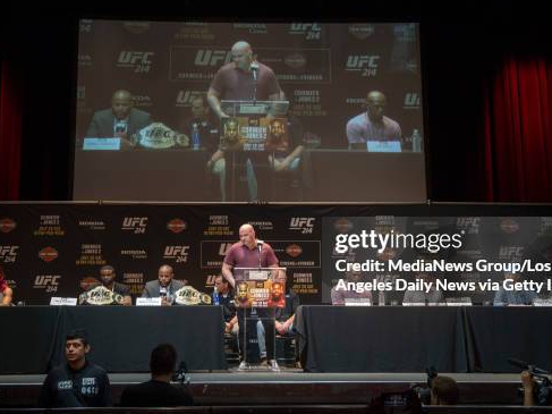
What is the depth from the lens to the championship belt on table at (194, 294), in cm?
721.9
